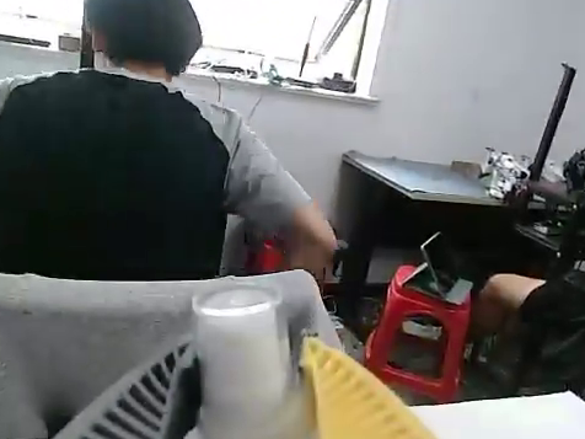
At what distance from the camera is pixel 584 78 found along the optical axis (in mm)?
2679

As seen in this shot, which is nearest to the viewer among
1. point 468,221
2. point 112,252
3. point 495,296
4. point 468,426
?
point 468,426

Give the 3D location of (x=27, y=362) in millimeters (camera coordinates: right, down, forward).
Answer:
(-233, 125, 476)

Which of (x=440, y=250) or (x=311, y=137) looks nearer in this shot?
(x=440, y=250)

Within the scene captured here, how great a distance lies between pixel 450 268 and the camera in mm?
1793

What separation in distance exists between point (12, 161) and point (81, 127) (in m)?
0.109

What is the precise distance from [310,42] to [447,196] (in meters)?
0.921

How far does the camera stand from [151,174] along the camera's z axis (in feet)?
2.741

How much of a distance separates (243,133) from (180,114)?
0.391 feet

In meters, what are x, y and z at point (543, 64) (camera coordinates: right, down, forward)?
(1.144, -0.705, 2.617)

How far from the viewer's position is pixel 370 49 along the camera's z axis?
2402 mm

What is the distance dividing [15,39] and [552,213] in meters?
2.033

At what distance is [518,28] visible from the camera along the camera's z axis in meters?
2.532

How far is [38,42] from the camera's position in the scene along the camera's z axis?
206.9cm

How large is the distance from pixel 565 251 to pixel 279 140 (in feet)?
3.840

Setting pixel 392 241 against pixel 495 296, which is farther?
pixel 392 241

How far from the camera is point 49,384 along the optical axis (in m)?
0.493

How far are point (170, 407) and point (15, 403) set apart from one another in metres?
0.472

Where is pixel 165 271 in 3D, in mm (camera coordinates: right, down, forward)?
(-203, 82, 872)

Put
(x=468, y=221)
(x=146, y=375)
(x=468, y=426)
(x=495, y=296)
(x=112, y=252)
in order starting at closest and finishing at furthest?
(x=146, y=375) → (x=468, y=426) → (x=112, y=252) → (x=495, y=296) → (x=468, y=221)

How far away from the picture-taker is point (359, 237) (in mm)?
2364

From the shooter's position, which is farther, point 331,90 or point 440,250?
point 331,90

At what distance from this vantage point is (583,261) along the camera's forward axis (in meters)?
1.772
